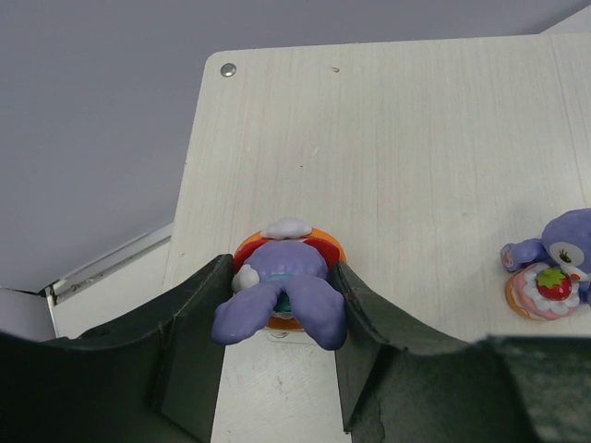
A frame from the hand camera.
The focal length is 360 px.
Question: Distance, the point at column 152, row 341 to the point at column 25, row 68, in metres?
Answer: About 0.365 m apart.

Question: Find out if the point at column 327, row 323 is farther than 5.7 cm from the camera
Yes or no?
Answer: yes

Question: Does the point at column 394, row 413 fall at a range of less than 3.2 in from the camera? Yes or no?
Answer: yes

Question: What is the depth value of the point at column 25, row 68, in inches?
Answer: Approximately 12.6 in.

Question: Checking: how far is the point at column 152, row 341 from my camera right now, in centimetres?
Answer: I'd estimate 6.9 cm.

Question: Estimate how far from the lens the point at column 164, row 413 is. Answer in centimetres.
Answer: It's 7.4 cm away.

